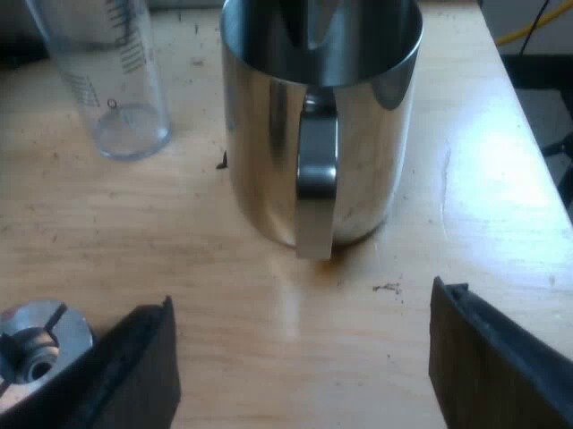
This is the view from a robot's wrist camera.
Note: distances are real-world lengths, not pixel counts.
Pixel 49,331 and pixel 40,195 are 106 mm apart.
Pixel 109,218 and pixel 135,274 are 36 mm apart.
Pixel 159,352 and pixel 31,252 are 174 mm apart.
